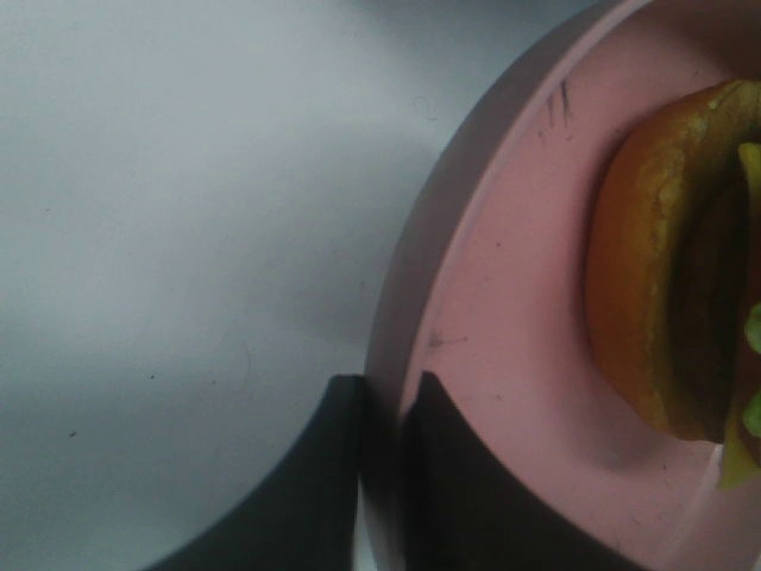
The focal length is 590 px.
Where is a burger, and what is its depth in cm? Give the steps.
Location: (665, 274)
Endpoints: (672, 104), (672, 434)
Size in pixels = 434 - 104 = 330 px
Real size: about 8.6 cm
Depth = focal length * real size / size in pixels = 590 * 8.6 / 330 = 15.4 cm
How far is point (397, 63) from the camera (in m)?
0.286
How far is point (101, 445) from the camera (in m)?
0.227
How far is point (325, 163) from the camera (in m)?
0.269
